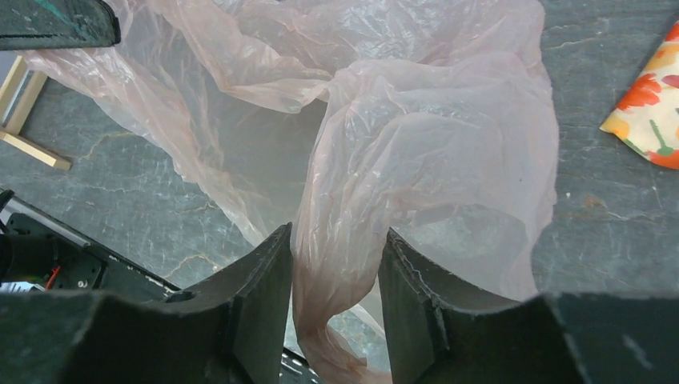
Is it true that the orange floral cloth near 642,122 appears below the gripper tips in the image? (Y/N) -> N.
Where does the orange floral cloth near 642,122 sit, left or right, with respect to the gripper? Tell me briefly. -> The orange floral cloth near 642,122 is positioned to the gripper's right.
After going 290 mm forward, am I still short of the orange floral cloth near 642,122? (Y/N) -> N
